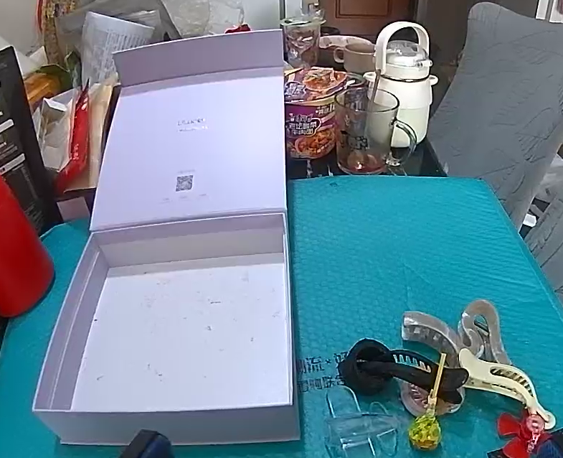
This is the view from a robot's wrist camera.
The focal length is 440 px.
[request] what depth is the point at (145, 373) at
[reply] 0.384 m
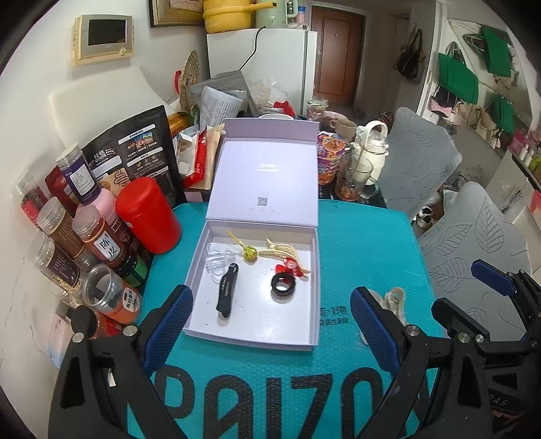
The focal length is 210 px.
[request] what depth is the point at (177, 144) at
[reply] 0.456 m
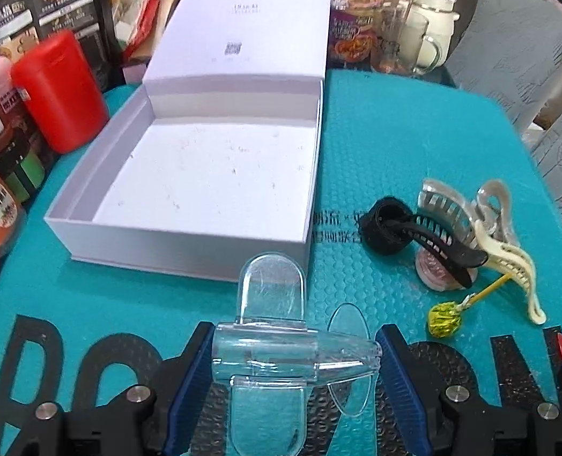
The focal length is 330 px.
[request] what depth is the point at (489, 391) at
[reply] 0.186 m
